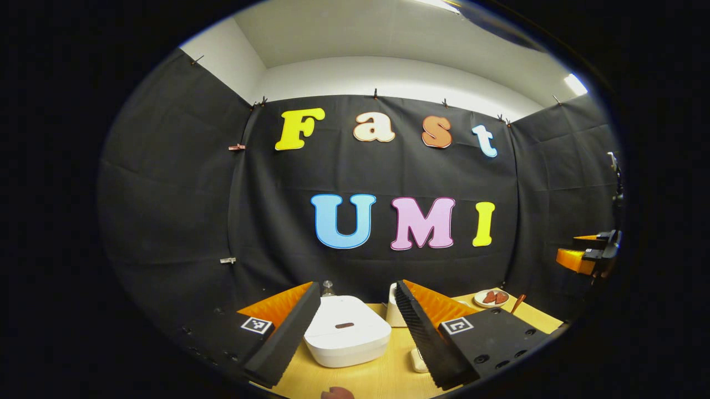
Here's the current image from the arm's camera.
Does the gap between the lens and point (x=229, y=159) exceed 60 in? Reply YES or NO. NO
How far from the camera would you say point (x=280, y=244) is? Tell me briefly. 33.8 in or so.
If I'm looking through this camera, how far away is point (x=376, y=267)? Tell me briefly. Estimated at 33.7 in.
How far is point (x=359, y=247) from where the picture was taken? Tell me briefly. Depth: 34.1 in.
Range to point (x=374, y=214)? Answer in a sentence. It's about 34.7 in away.
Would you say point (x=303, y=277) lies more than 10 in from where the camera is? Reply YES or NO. YES
